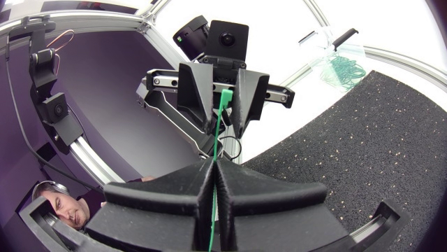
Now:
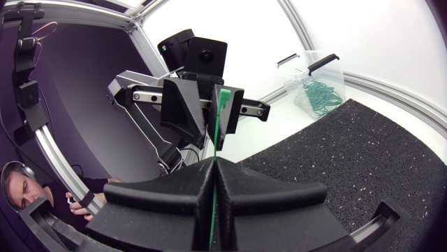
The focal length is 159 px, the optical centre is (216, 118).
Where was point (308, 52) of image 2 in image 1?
[324, 28]
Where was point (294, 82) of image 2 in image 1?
[317, 59]
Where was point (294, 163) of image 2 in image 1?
[333, 136]
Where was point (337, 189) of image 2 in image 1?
[376, 156]
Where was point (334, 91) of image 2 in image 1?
[356, 64]
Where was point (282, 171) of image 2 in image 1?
[324, 146]
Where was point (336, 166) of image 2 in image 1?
[371, 135]
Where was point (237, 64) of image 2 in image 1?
[259, 47]
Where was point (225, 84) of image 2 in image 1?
[249, 68]
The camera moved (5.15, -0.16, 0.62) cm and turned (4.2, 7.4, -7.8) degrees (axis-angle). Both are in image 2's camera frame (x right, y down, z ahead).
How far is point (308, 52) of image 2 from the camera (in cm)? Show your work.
Same point in image 1: (324, 28)
Lens distortion: too large to triangulate
Estimated depth ~ 53.0 cm
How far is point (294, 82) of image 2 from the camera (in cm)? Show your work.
Same point in image 1: (317, 59)
Lens distortion: too large to triangulate
Estimated depth ~ 45.0 cm
